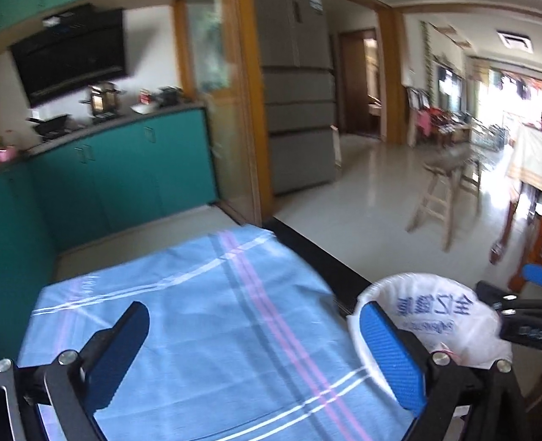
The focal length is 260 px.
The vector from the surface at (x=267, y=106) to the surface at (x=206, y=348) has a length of 168 centimetres.
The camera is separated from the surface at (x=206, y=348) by 30 centimetres.
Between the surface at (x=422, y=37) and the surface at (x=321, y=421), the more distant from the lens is the surface at (x=422, y=37).
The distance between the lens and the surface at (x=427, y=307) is 41 centimetres.
